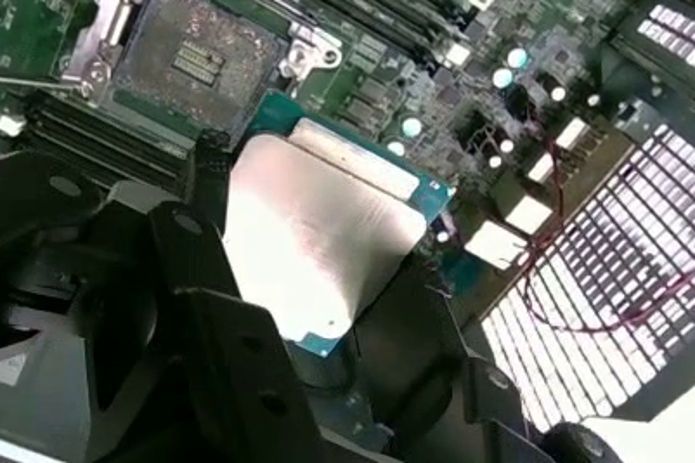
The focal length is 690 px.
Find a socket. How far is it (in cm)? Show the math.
Location: (191, 58)
Edge pixels: (173, 111), (224, 9)
Size in the image = sqrt((224 - 173)^2 + (111 - 9)^2) = 114 px
Actual size ≈ 4.8 cm
Distance from the camera = focal length * actual size / size in the image = 690 * 4.8 / 114 = 29.1 cm
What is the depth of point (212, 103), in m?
0.295
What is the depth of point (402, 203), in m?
0.142
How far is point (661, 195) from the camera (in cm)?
24.2
